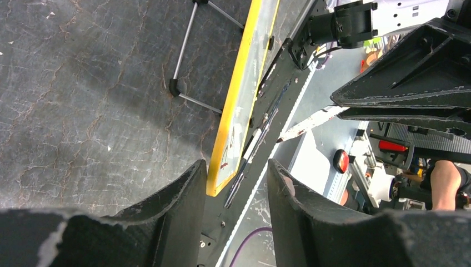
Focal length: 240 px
Operator: Which is nearer to the fingertips of the gripper, the yellow strip located at (213, 189) or the marker located at (324, 114)?
Robot: the yellow strip
